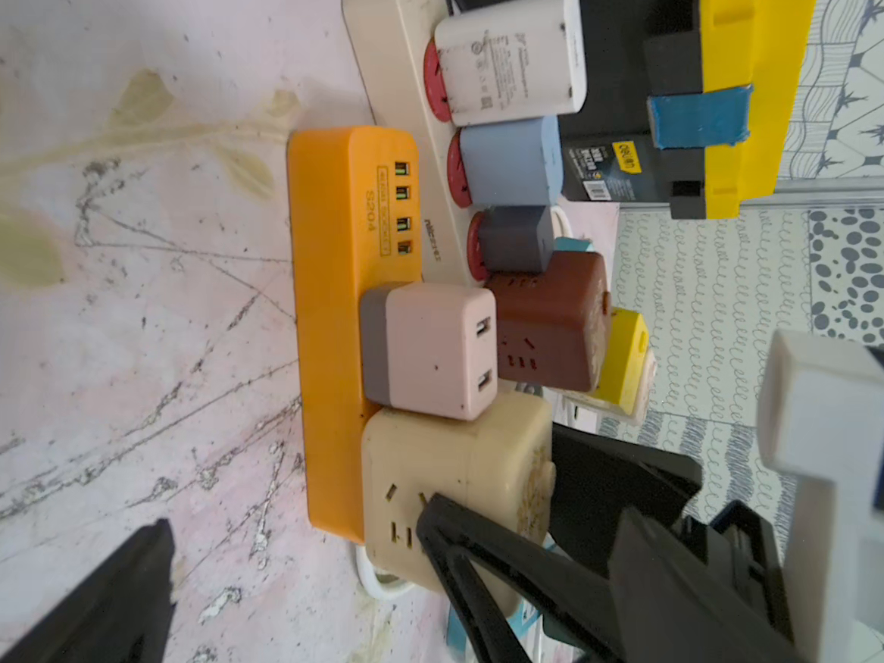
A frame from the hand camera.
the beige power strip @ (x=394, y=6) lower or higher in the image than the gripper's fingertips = higher
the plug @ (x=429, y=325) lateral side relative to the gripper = right
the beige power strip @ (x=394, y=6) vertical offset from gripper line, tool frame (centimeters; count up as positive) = +8.2
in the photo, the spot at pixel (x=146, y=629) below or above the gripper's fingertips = below
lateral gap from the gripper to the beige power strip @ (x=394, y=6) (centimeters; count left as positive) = +0.1
